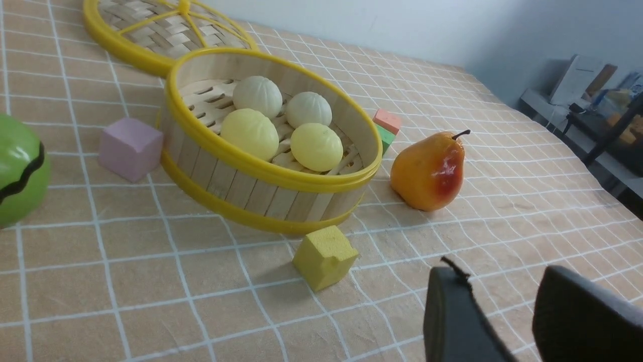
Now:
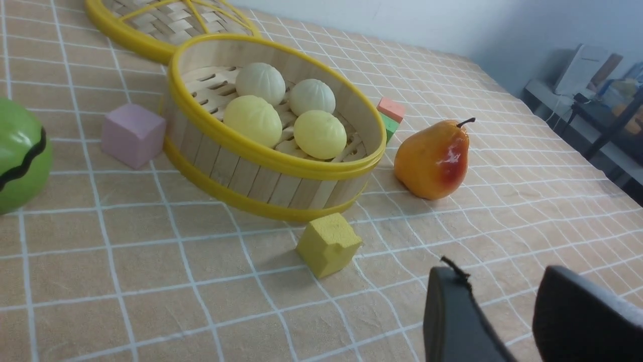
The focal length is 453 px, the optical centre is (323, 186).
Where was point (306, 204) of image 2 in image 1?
[303, 217]
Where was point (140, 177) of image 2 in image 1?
[137, 191]
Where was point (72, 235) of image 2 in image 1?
[69, 249]
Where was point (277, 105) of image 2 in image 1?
[274, 118]
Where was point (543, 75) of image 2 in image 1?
[539, 85]
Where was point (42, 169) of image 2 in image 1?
[40, 184]
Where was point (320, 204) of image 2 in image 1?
[316, 217]
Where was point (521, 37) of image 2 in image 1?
[516, 48]
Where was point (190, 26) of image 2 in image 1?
[188, 39]
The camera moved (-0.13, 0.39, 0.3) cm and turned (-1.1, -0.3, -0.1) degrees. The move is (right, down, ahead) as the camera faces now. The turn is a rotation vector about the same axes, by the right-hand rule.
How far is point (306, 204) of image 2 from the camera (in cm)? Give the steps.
Match in image 1: (303, 217)
Lens distortion: small
Corrected for the turn = (303, 217) rotated by (1.1, 0.3, 0.1) degrees = (305, 208)
Parallax in y = 208 − 204 = 4 px, too small to triangulate
Estimated depth ≈ 40.3 cm
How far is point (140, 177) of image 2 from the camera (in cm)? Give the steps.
Match in image 1: (137, 191)
Lens distortion: small
Corrected for the turn = (137, 191) rotated by (1.1, 0.3, 0.1) degrees = (140, 182)
Parallax in y = 182 − 177 = 5 px, too small to triangulate
Estimated depth ≈ 36.8 cm
